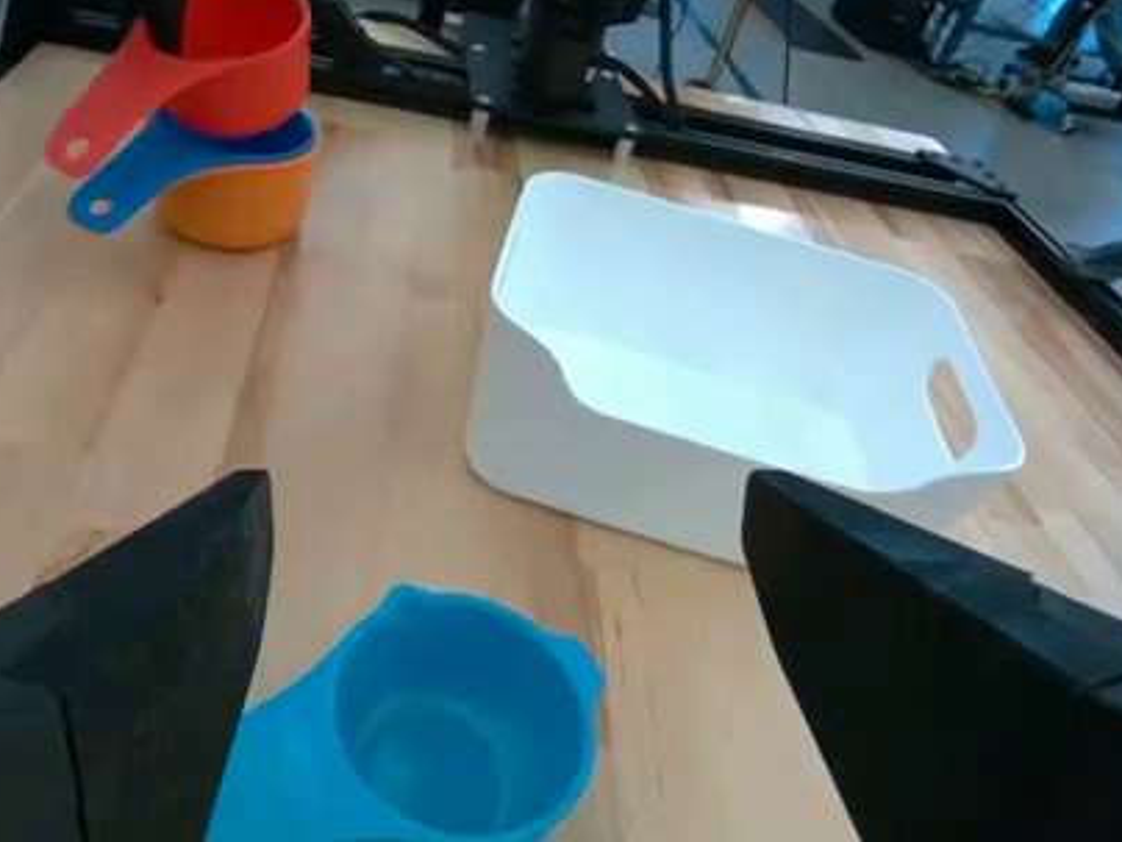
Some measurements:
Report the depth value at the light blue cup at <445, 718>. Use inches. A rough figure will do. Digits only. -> 11
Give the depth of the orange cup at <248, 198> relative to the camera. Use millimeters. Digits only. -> 439
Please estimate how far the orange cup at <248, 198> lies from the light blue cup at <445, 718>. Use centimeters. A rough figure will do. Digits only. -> 27
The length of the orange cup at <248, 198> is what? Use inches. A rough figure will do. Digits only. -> 3
